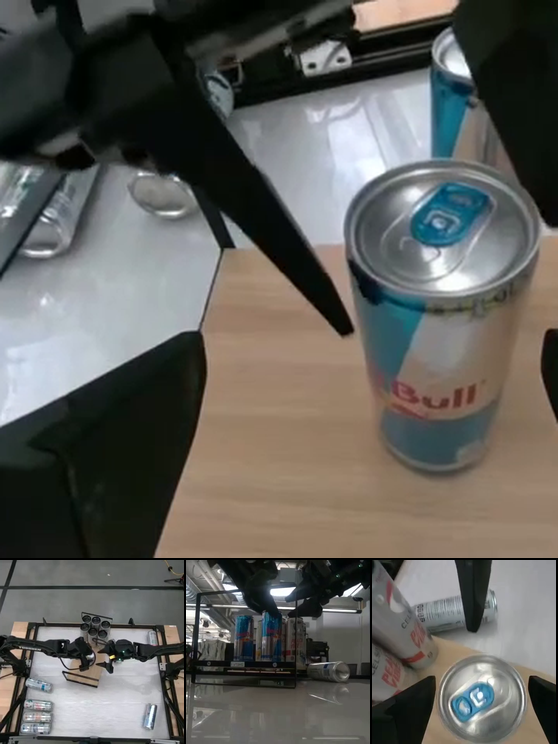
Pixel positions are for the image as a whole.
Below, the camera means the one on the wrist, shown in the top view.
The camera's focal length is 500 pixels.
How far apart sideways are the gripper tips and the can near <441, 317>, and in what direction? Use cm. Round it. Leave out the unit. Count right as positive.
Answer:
2
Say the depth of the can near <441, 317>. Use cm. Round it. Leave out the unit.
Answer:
13
